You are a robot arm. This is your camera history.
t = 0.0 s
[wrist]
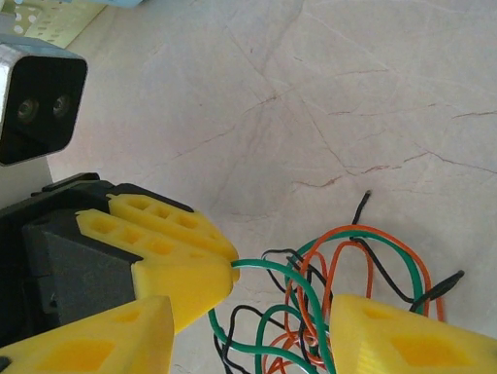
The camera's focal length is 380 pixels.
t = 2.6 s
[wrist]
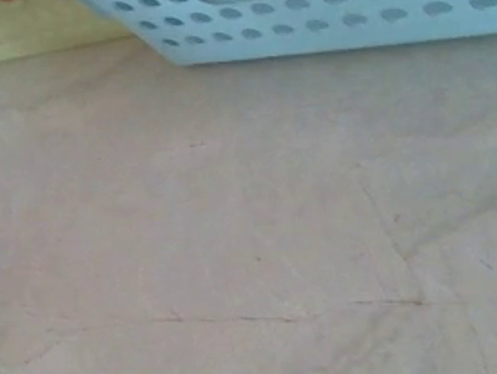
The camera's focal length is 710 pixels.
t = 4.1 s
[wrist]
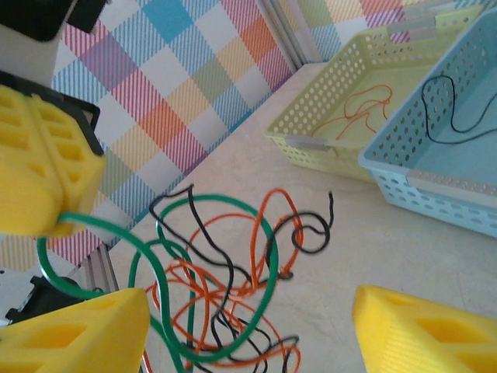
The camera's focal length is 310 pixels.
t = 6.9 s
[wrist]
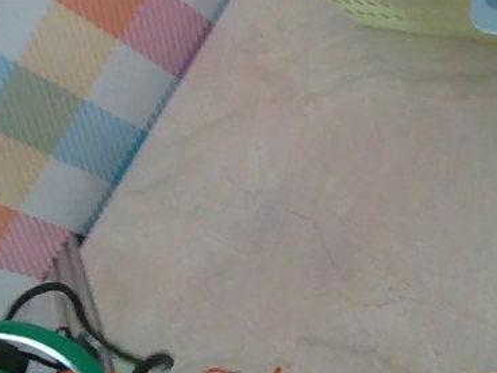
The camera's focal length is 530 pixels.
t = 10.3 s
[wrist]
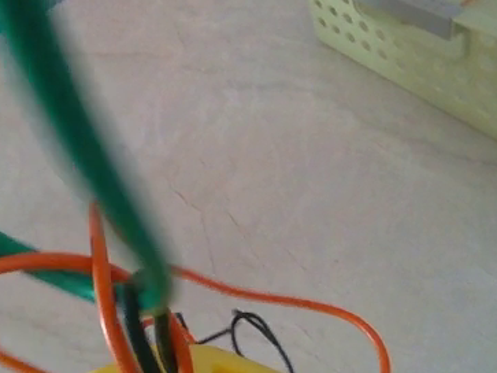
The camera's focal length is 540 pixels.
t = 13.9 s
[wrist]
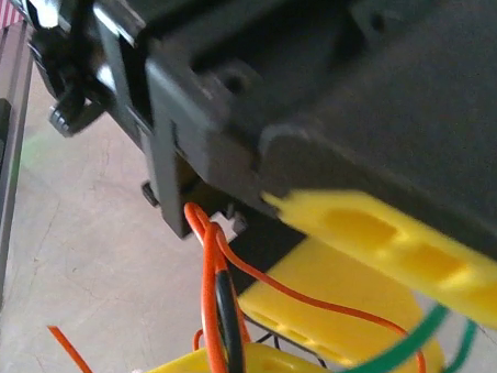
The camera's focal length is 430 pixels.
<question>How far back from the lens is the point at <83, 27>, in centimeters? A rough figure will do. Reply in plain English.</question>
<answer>11 cm from the camera.</answer>
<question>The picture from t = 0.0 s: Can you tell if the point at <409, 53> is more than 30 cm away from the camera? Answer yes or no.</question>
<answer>no</answer>
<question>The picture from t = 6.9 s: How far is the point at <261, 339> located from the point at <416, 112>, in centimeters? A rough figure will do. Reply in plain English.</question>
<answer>19 cm or so.</answer>
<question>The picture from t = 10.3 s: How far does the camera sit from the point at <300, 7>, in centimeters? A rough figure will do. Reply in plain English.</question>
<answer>I'd estimate 45 cm.</answer>
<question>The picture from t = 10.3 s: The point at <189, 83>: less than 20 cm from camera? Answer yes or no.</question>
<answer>no</answer>
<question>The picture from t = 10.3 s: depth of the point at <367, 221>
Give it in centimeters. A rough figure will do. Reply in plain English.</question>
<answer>30 cm, roughly.</answer>
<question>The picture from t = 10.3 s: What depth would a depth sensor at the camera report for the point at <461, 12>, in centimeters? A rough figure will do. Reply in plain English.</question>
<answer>The depth is 27 cm.</answer>
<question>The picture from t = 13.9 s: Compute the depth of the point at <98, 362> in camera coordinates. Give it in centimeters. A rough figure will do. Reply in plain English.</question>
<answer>Looks like 23 cm.</answer>
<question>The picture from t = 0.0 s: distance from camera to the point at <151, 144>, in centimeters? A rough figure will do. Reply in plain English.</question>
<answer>Maybe 29 cm.</answer>
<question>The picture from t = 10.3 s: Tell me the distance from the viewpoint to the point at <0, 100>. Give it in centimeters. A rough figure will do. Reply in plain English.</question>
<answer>Estimated at 46 cm.</answer>
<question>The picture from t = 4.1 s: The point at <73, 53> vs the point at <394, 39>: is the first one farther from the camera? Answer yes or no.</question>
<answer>yes</answer>
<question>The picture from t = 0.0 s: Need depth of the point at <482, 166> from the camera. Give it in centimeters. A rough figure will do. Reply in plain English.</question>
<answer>Roughly 13 cm.</answer>
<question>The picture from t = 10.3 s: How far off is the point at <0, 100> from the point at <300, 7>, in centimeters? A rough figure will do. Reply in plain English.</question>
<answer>Roughly 28 cm.</answer>
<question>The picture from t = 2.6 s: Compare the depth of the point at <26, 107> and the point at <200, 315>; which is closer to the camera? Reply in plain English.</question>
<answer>The point at <200, 315>.</answer>
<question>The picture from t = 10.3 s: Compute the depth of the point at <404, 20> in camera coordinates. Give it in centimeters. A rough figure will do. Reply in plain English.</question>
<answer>Roughly 29 cm.</answer>
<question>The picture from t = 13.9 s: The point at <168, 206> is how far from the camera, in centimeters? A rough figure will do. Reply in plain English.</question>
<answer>About 10 cm.</answer>
